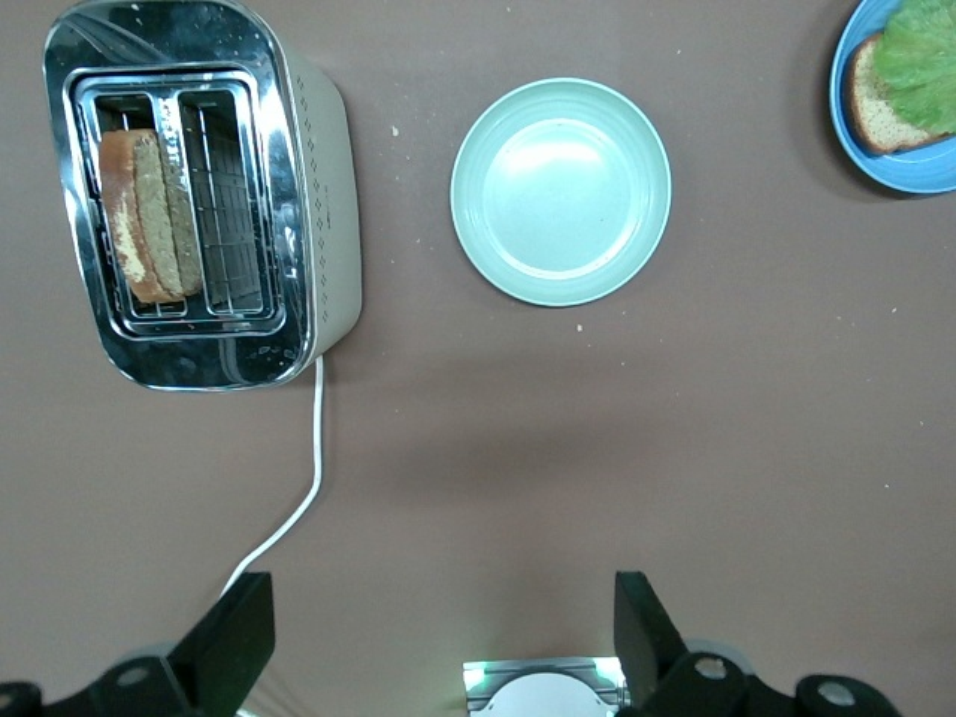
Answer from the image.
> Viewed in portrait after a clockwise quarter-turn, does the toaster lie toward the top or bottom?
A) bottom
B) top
B
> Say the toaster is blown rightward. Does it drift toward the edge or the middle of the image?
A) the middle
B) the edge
A
